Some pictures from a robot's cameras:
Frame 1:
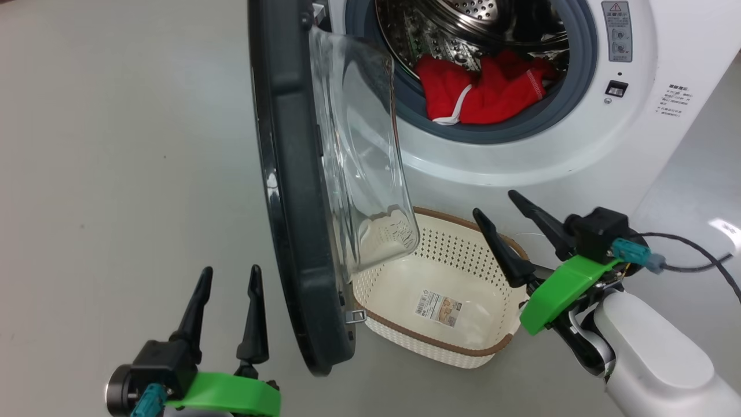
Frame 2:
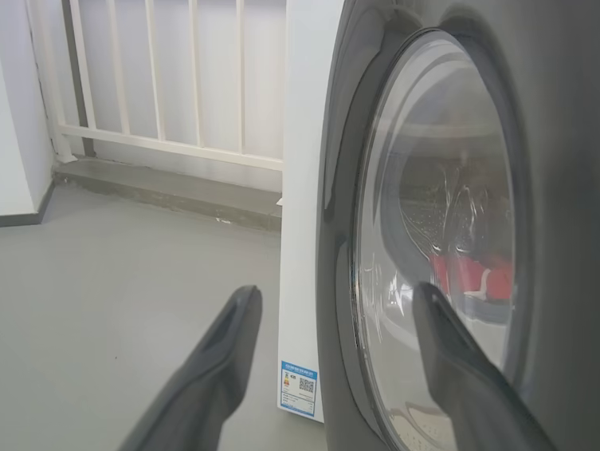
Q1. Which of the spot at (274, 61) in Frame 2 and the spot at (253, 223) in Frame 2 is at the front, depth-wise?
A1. spot at (274, 61) in Frame 2

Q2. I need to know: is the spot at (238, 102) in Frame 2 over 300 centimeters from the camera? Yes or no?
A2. No

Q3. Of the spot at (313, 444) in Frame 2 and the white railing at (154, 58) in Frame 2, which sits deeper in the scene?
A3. white railing at (154, 58) in Frame 2

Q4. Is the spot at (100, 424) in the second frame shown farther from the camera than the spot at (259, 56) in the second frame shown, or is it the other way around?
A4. spot at (259, 56) in the second frame shown

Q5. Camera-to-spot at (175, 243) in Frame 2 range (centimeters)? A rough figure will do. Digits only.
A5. 132

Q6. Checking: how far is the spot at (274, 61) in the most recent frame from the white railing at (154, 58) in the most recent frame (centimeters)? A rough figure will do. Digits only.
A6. 40

